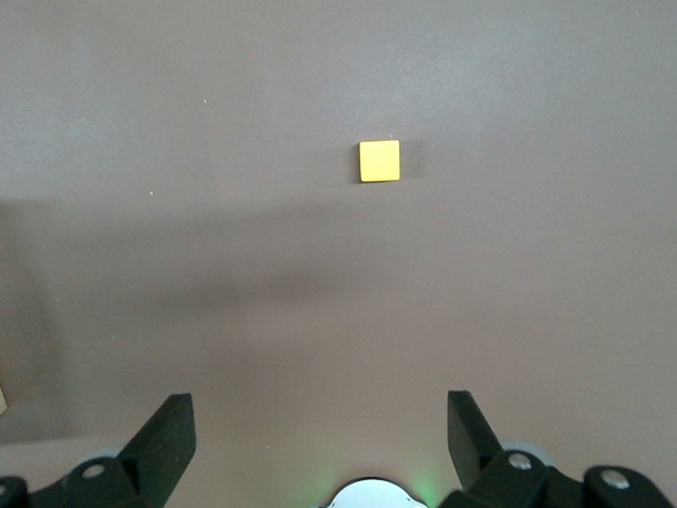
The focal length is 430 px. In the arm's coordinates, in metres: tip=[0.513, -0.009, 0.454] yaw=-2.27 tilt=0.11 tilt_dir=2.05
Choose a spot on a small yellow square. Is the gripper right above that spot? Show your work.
Small yellow square: at (380, 166)
Going straight down, the gripper lands at: (352, 212)
Error right in the image: about 0.039 m
Error up in the image: about 0.064 m
Image right, in the arm's axes = (cos(yaw), sin(yaw)) = (cos(-2.27), sin(-2.27)) = (-0.644, -0.765)
Image up, in the arm's axes = (-sin(yaw), cos(yaw)) = (0.765, -0.644)
Move = error right * image right + error up * image up = 0.039 * (-0.644, -0.765) + 0.064 * (0.765, -0.644) = (0.024, -0.071) m
New position = tip + move = (0.513, -0.009) + (0.024, -0.071) = (0.537, -0.080) m
Length of the move = sqrt(0.024^2 + (-0.071)^2) = 0.075 m
Lined up (within 0.02 m)? 0.075 >= 0.02, so no
